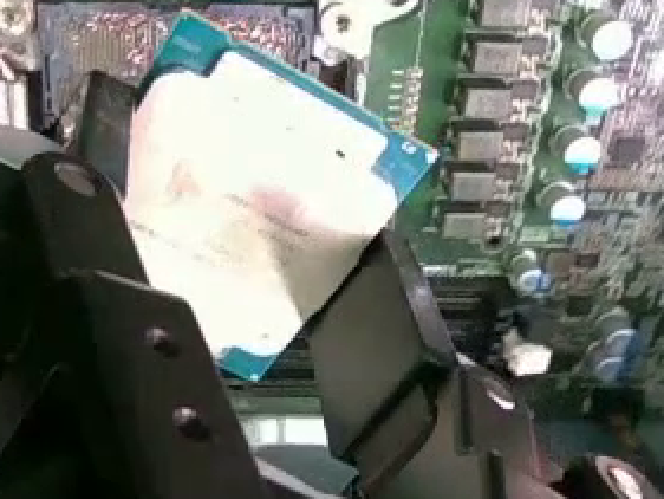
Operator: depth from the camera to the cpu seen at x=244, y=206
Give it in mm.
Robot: 149 millimetres.
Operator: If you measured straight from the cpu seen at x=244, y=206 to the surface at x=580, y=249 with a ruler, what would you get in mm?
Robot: 124 millimetres.
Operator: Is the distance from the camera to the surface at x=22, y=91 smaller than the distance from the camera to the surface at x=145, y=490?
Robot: No.
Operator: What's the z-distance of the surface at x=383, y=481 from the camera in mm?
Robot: 126 millimetres.
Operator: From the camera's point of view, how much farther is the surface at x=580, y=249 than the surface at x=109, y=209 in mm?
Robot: 137 millimetres.
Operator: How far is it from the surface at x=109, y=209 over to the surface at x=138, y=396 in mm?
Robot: 38 millimetres.
